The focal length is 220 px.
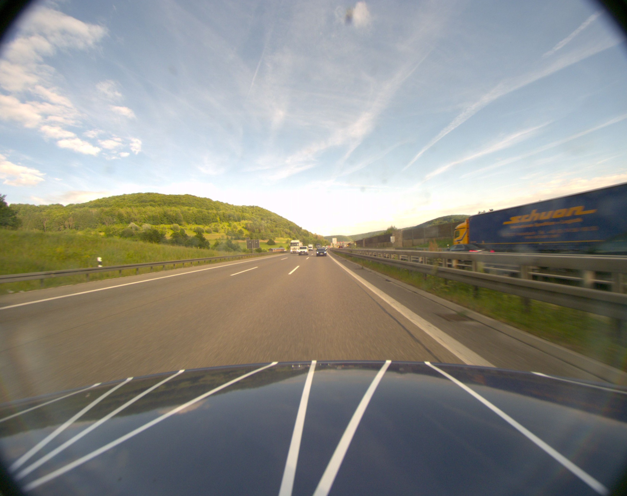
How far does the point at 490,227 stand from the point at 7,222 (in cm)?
6833

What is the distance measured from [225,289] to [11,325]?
5.27 m

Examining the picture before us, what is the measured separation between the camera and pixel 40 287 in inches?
443

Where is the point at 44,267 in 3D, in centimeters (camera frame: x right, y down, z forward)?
(-1565, 99, 1276)

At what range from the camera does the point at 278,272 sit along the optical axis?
49.1ft

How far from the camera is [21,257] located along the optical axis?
13.4 metres

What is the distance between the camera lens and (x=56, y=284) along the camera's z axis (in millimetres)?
12122

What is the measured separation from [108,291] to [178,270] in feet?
34.2

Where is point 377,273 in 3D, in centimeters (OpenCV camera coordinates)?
(350, 129, 1227)

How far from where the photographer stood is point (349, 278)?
11332 millimetres

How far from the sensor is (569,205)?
1268cm

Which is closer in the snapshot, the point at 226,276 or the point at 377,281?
the point at 377,281

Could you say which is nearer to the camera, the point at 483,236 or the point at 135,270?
the point at 135,270

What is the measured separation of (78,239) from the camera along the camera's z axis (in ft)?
63.2

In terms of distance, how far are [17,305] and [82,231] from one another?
1993cm

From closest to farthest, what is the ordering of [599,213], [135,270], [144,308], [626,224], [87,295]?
[144,308]
[87,295]
[626,224]
[599,213]
[135,270]

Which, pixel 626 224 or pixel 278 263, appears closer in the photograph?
pixel 626 224

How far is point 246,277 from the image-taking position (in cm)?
1315

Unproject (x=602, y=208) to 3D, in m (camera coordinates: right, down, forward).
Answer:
(14.66, -2.12, 11.22)

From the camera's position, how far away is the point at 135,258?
1940 cm

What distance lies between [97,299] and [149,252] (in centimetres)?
1712

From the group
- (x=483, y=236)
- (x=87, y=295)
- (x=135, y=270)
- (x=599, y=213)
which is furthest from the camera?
(x=483, y=236)

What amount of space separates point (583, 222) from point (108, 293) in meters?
23.6
